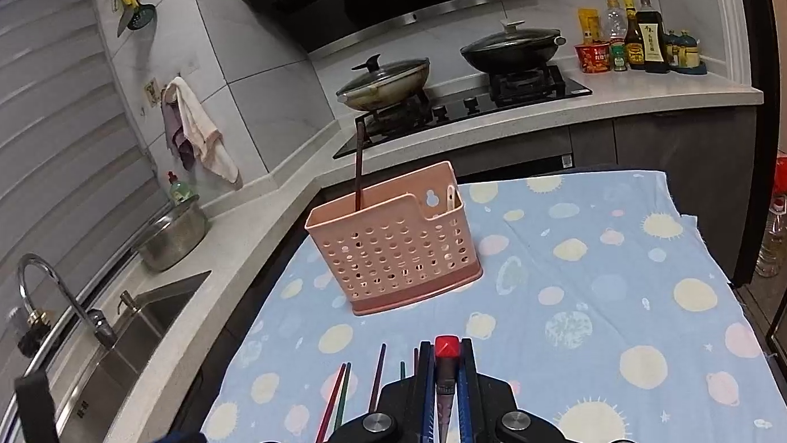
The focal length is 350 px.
If x were measured leftward from the right edge, which of the blue cloth seen at (601, 306) and the image centre would have the higher x, the centre or the object?
A. the object
B. the centre

B. the centre

If you cut the picture in two and binned the half without the part of the blue cloth seen at (601, 306), which half, right or left, did you bin?
A. right
B. left

B. left

